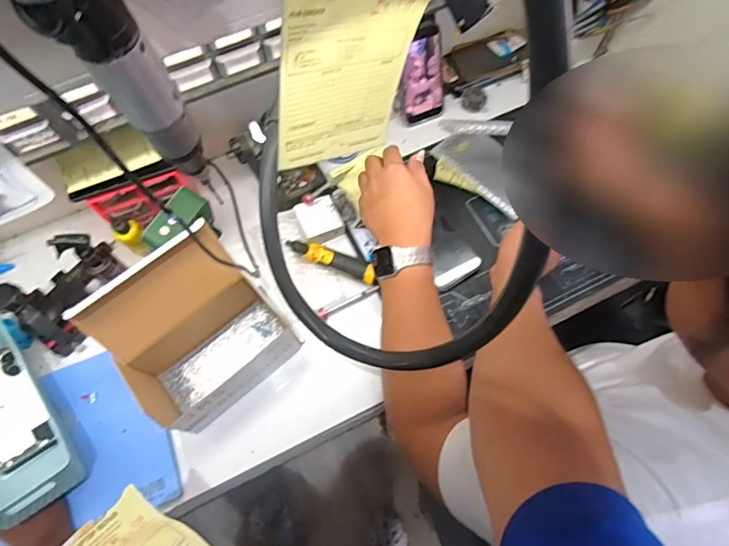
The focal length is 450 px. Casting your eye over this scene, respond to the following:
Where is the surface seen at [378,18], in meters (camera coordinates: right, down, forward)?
(0.009, -0.170, 0.303)

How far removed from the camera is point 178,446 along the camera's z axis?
58.3cm

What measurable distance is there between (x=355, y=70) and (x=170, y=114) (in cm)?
14.0

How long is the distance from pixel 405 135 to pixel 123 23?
1.972 ft

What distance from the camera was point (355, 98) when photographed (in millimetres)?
351

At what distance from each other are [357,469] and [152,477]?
2.621 feet

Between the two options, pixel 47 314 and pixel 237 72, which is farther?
pixel 47 314

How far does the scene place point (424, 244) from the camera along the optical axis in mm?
567

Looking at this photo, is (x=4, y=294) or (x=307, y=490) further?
(x=307, y=490)

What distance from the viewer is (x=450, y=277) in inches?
25.88

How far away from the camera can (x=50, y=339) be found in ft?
1.982

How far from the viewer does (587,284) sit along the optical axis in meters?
0.642

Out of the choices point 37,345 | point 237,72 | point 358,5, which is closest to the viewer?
point 358,5

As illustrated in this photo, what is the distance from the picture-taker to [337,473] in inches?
49.21

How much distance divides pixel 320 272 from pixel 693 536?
1.620 ft

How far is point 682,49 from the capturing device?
0.690 meters

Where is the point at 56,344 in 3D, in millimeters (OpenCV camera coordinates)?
(-415, 96, 610)

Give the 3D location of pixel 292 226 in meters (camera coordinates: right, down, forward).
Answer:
(-0.110, -0.071, 0.693)

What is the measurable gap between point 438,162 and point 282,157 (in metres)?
0.406

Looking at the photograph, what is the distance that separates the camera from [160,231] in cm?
58.0

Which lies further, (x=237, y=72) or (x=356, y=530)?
(x=356, y=530)

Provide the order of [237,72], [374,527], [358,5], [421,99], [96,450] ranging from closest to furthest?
[358,5]
[237,72]
[96,450]
[421,99]
[374,527]

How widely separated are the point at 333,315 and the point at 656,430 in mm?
395
